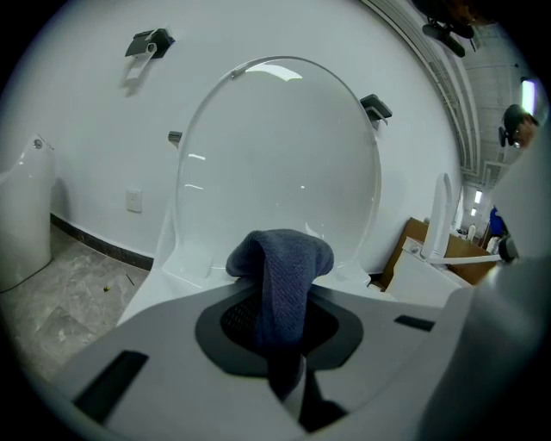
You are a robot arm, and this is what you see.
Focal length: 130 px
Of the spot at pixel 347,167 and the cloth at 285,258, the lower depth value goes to the cloth at 285,258.
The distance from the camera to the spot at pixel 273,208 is 0.178 m.
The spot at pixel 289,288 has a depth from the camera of 0.076 m.
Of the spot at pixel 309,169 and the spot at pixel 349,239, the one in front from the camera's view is the spot at pixel 309,169.
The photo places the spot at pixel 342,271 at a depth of 0.202 m.
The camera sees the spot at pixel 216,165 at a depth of 0.149 m.
